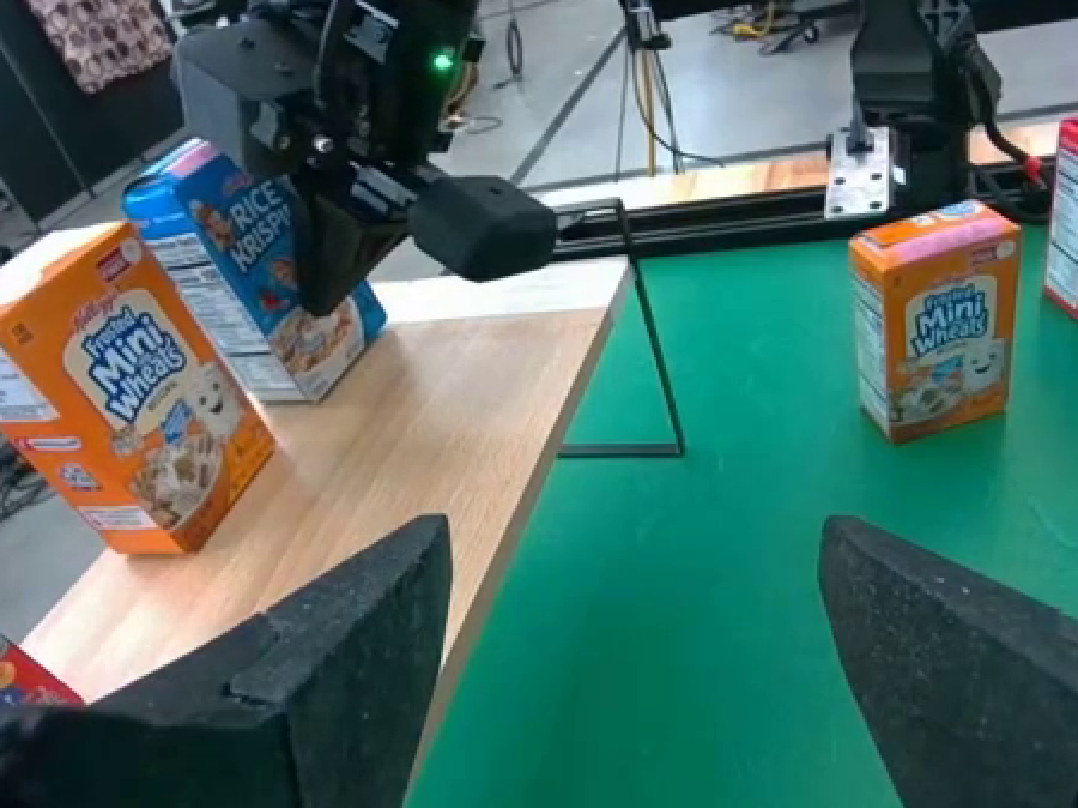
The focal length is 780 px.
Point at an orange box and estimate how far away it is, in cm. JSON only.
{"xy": [68, 344], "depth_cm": 27.8}
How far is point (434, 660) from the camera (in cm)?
9.8
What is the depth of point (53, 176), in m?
4.87
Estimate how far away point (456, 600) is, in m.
0.27
